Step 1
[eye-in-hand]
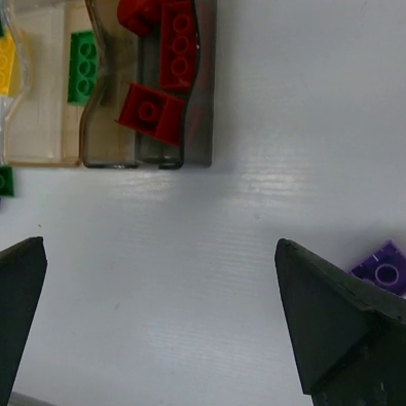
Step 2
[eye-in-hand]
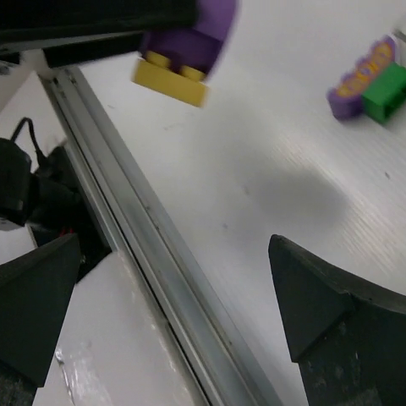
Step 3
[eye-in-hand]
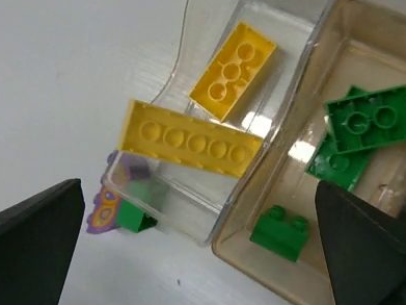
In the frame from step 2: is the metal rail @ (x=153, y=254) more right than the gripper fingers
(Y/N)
N.

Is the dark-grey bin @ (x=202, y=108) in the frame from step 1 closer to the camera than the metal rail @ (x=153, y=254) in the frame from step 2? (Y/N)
Y.

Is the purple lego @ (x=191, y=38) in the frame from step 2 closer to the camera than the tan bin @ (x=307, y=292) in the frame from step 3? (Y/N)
Y.

